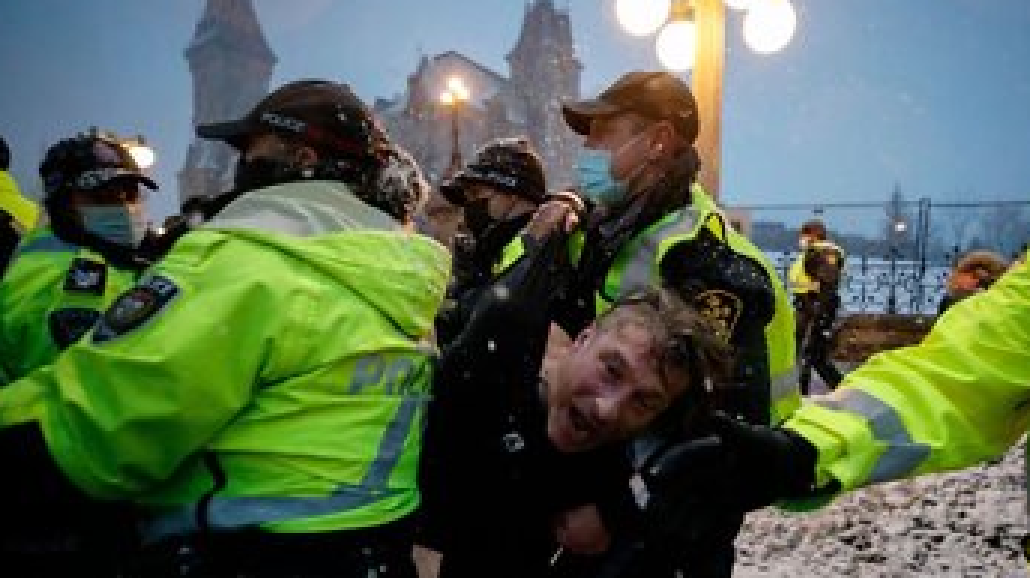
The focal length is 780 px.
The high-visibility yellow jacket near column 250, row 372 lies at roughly 108.2 cm from the camera.
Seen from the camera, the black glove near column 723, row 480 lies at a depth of 112.1 cm.
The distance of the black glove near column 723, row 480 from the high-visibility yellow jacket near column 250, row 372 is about 68.5 cm.
